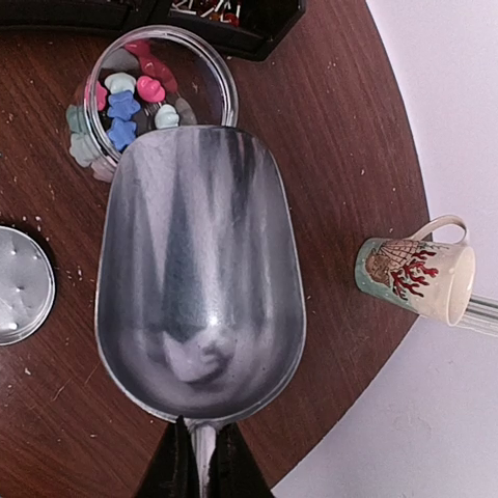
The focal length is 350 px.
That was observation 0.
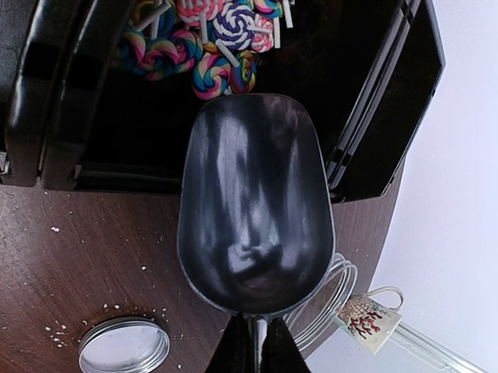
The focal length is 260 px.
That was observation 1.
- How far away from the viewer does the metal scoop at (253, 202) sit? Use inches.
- ~4.0 in
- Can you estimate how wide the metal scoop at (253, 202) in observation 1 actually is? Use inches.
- ~2.3 in
